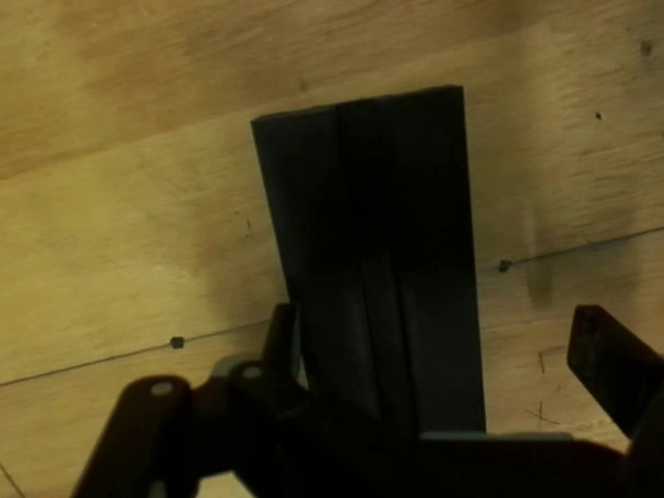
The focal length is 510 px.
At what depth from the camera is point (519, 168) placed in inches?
6.59

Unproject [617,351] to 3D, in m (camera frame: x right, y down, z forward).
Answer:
(0.076, 0.027, 0.133)

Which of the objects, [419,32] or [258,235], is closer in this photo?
[419,32]

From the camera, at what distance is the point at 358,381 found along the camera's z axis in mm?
174

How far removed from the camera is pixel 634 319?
7.26 inches

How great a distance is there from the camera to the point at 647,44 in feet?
0.50

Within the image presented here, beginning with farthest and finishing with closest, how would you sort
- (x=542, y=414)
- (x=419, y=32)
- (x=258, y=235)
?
1. (x=542, y=414)
2. (x=258, y=235)
3. (x=419, y=32)

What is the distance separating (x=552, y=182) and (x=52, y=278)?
183 mm

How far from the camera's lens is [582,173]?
167mm

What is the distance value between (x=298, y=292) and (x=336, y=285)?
13 mm

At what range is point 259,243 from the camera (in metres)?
0.18

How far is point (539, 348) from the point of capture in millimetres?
191

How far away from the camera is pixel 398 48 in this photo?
0.512ft

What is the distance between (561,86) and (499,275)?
6.6cm

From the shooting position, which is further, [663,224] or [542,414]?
[542,414]

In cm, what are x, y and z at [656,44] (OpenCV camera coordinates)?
(9.8, -6.2, 15.2)

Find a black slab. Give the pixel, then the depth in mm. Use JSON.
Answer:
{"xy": [381, 201], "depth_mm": 154}

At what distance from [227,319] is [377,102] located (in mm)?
100
